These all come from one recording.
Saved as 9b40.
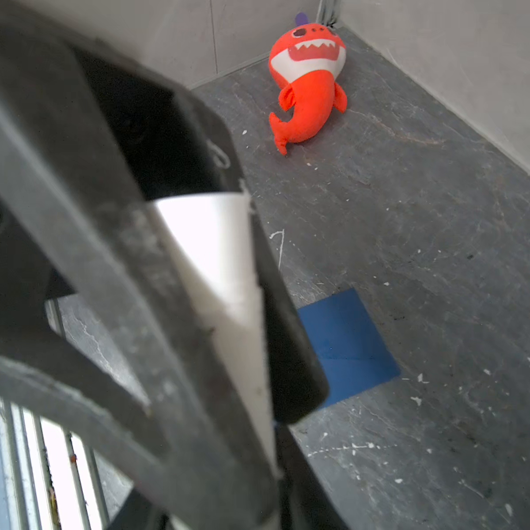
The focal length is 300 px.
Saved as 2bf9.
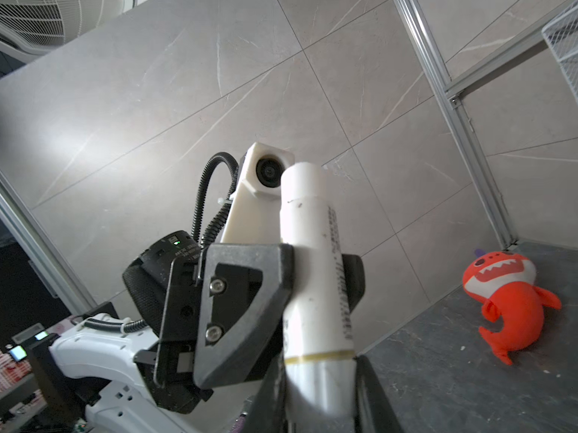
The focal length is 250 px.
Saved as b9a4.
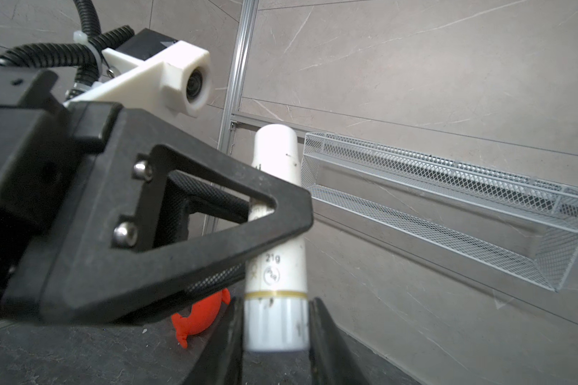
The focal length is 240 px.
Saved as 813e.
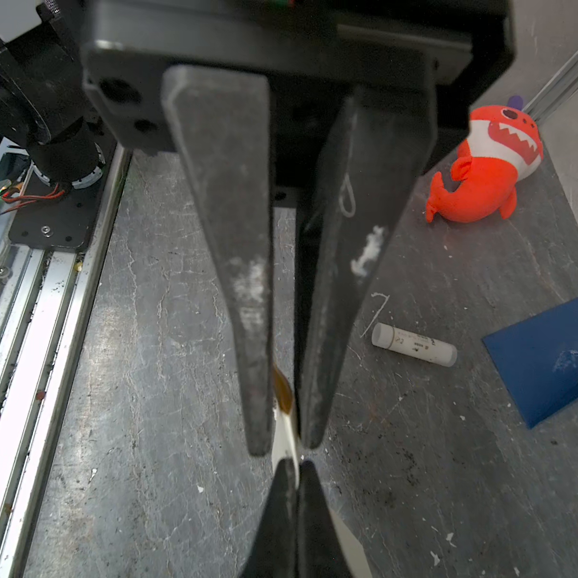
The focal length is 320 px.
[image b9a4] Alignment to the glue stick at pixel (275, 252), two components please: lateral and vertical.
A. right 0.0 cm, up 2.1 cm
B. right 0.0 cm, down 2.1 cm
A. right 0.0 cm, up 2.1 cm
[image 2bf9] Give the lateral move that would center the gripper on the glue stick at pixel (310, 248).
left 0.4 cm
